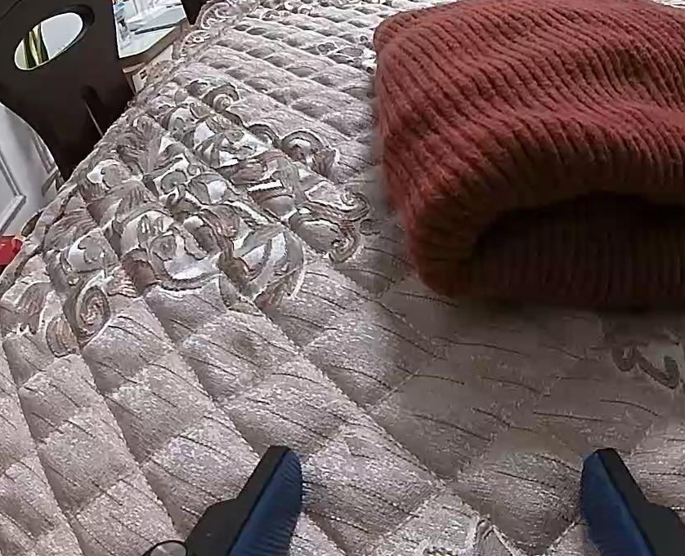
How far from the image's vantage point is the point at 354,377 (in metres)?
0.139

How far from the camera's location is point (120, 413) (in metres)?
0.139

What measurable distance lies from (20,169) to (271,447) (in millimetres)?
1646

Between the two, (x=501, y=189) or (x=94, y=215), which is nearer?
(x=501, y=189)

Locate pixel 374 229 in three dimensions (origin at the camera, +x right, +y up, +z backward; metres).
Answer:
(0.011, 0.018, -0.182)

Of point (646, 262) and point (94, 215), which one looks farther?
point (94, 215)

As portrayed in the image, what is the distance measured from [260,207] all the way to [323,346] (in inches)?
3.10

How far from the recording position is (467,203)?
4.71 inches

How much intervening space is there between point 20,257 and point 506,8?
241 millimetres

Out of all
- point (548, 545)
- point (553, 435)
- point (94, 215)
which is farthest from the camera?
point (94, 215)

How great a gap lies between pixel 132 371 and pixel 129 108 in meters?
0.234

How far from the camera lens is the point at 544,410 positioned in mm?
123

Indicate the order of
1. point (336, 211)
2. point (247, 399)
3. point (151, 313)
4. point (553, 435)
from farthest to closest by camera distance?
1. point (336, 211)
2. point (151, 313)
3. point (247, 399)
4. point (553, 435)

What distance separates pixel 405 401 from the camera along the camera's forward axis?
13.1cm

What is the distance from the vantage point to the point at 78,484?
0.124 m

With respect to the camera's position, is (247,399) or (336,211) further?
(336,211)

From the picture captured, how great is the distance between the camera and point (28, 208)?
1.378 meters

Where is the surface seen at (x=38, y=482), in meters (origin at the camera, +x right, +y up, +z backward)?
(-0.096, -0.058, -0.124)

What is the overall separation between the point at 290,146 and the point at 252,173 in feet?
0.080

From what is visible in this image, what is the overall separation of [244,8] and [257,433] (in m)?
0.445

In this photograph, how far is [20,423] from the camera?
0.460 feet

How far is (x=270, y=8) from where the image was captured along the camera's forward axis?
455 millimetres

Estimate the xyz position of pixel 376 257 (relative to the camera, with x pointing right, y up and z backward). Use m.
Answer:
(0.011, 0.007, -0.172)
